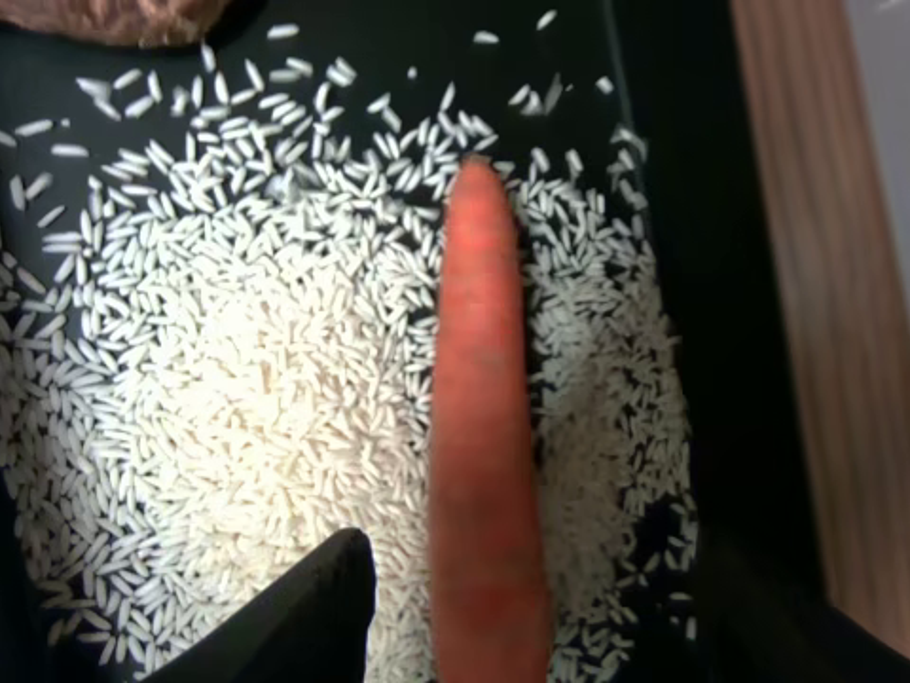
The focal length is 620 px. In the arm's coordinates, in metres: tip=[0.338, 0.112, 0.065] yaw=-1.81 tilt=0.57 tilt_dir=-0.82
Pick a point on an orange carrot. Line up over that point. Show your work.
Orange carrot: at (490, 606)
Spot straight below the gripper: (458, 491)
Offset right in the picture ≈ 0.006 m
Offset up in the picture ≈ -0.025 m
Picture right, in the arm's axes = (cos(yaw), sin(yaw)) = (cos(-1.81), sin(-1.81)) = (-0.237, -0.972)
Picture up, in the arm's axes = (-sin(yaw), cos(yaw)) = (0.972, -0.237)
Move = offset right × picture right + offset up × picture up = 0.006 × (-0.237, -0.972) + (-0.025) × (0.972, -0.237) = (-0.026, 0.000) m
Target = tip + move = (0.338, 0.112) + (-0.026, 0.000) = (0.312, 0.112) m
Distance to move = √((-0.026)² + 0.000²) = 0.026 m
Lined up already (within 0.02 m)? 0.026 ≥ 0.02, so no
